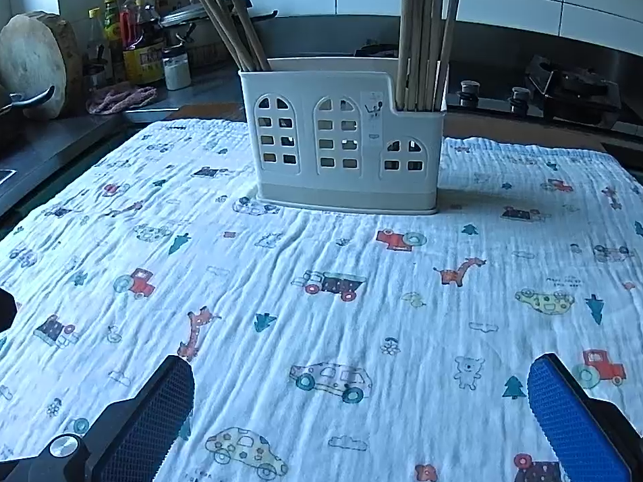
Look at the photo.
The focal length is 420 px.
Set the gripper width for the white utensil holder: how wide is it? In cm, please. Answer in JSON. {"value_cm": 18.7}
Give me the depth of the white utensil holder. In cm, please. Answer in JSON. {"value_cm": 38.1}
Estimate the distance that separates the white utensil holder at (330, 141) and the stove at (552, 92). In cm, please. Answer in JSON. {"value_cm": 68.1}
